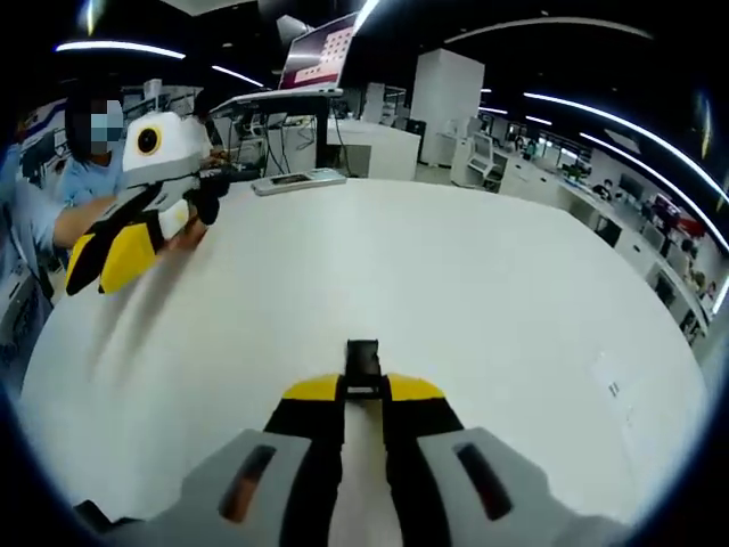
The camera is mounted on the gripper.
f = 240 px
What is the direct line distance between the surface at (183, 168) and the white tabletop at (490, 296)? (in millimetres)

Around 303 mm, point to point.

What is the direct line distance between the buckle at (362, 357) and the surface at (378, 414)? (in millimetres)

Around 36 mm, point to point.

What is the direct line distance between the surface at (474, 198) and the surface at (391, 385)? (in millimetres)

Around 461 mm, point to point.

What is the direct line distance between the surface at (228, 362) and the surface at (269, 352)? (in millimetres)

Around 29 mm, point to point.

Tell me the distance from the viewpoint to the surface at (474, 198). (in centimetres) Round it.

I'd say 45 cm.

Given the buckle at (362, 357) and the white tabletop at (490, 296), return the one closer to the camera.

The buckle is nearer the lens.

